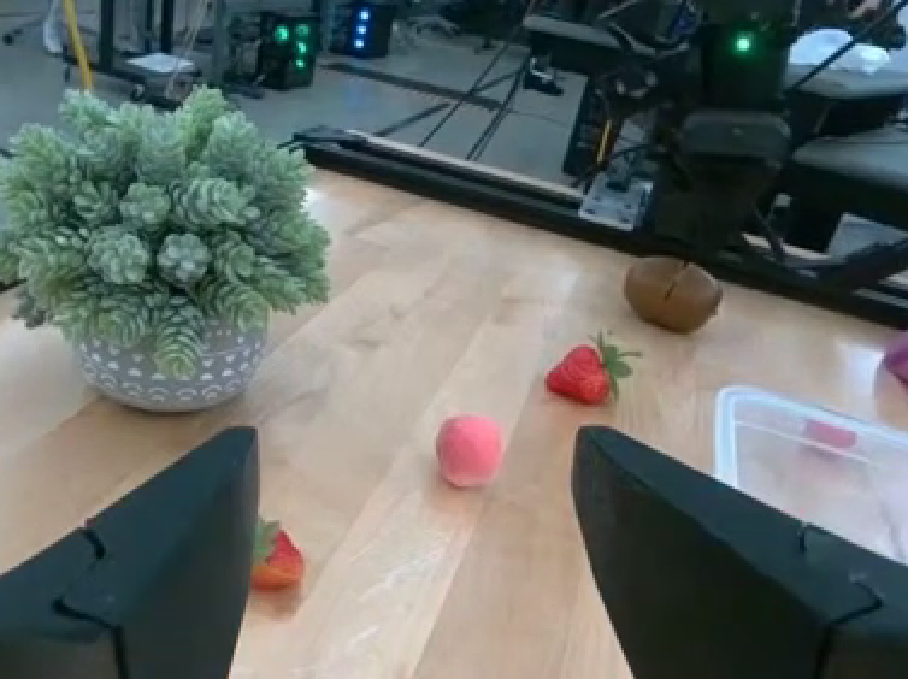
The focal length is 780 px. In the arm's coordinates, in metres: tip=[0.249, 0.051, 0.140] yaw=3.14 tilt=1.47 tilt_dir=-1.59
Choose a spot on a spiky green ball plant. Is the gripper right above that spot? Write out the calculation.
Spiky green ball plant: at (157, 241)
Spot straight below the gripper: below the image
Gap right in the image ≈ -0.081 m
Gap up in the image ≈ 0.206 m
Image right, in the arm's axes = (cos(yaw), sin(yaw)) = (cos(3.14), sin(3.14)) = (-1.000, 0.002)
Image up, in the arm's axes = (-sin(yaw), cos(yaw)) = (-0.002, -1.000)
Move = gap right × image right + gap up × image up = -0.081 × (-1.000, 0.002) + 0.206 × (-0.002, -1.000) = (0.081, -0.206) m
Goal = tip + move = (0.249, 0.051) + (0.081, -0.206) = (0.330, -0.155) m
Distance to move = √(0.081² + (-0.206)²) = 0.221 m
Lined up (within 0.02 m)? 0.221 ≥ 0.02, so no
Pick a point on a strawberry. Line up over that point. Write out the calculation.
Strawberry: at (280, 562)
Spot straight below the gripper: below the image
Gap right in the image ≈ -0.015 m
Gap up in the image ≈ 0.127 m
Image right, in the arm's axes = (cos(yaw), sin(yaw)) = (cos(3.14), sin(3.14)) = (-1.000, 0.002)
Image up, in the arm's axes = (-sin(yaw), cos(yaw)) = (-0.002, -1.000)
Move = gap right × image right + gap up × image up = -0.015 × (-1.000, 0.002) + 0.127 × (-0.002, -1.000) = (0.015, -0.127) m
Goal = tip + move = (0.249, 0.051) + (0.015, -0.127) = (0.264, -0.076) m
Distance to move = √(0.015² + (-0.127)²) = 0.128 m
Lined up before moving (within 0.02 m)? 0.128 ≥ 0.02, so no
